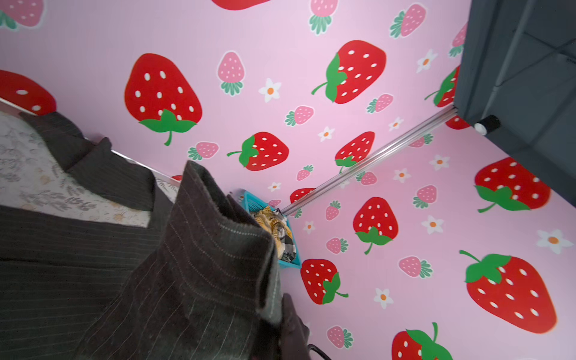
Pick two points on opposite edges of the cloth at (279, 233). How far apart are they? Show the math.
Actual size ≈ 23.9 cm
Endpoints: (264, 208), (294, 258)
Apparent size = √((294 - 264)² + (258 - 208)²) = 58 px
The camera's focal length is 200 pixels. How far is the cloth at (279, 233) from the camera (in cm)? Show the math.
Distance = focal length × actual size / apparent size = 200 × 23.9 / 58 = 82.4 cm
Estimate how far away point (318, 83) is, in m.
0.578
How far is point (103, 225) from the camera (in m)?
0.427
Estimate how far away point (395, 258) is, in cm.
74.2
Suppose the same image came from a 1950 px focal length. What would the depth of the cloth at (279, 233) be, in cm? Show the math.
Distance = focal length × actual size / apparent size = 1950 × 23.9 / 58 = 803.5 cm
